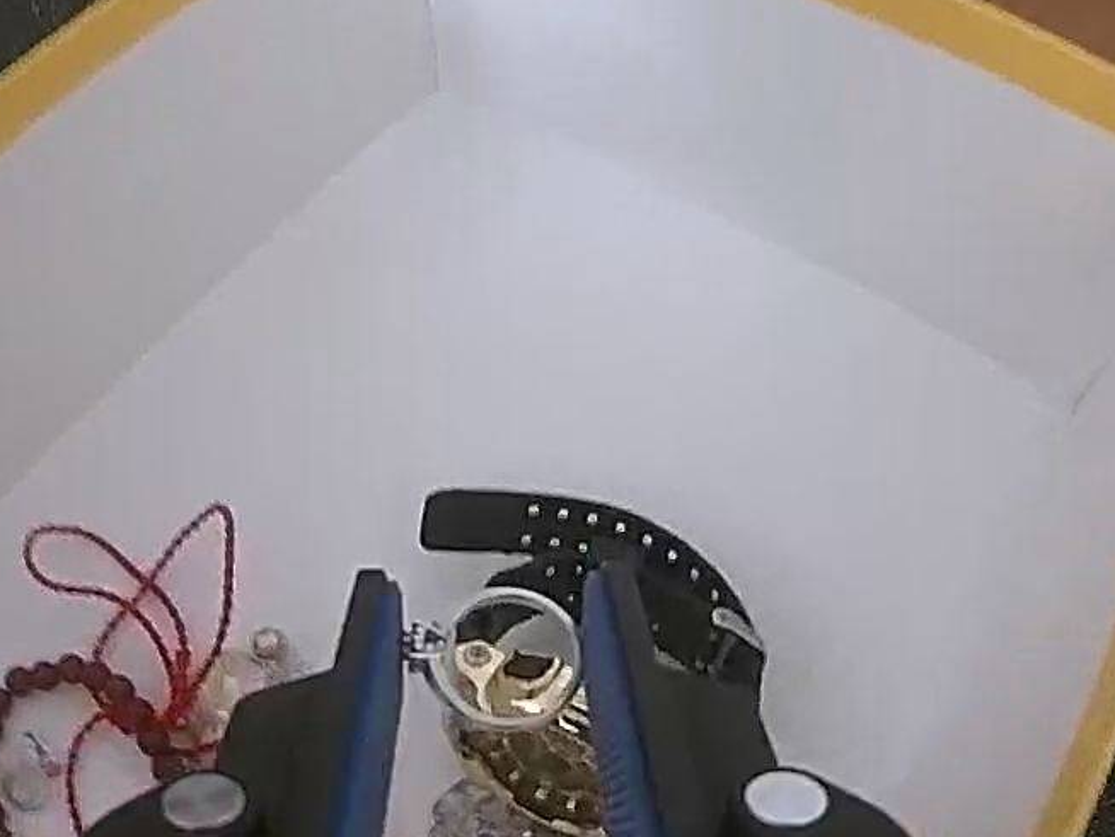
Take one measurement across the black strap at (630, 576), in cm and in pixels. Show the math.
Real size ≈ 7.8 cm
Endpoints: (437, 492), (757, 632)
Size in pixels = √((757 − 437)² + (632 − 492)²) = 349 px
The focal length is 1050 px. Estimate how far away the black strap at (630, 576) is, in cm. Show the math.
Depth = focal length × real size ÷ size in pixels = 1050 × 7.8 ÷ 349 = 23.5 cm
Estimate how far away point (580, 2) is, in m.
0.281
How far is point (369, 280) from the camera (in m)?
0.301
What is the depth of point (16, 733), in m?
0.223
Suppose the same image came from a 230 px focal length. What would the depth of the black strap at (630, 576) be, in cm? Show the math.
Depth = focal length × real size ÷ size in pixels = 230 × 7.8 ÷ 349 = 5.1 cm
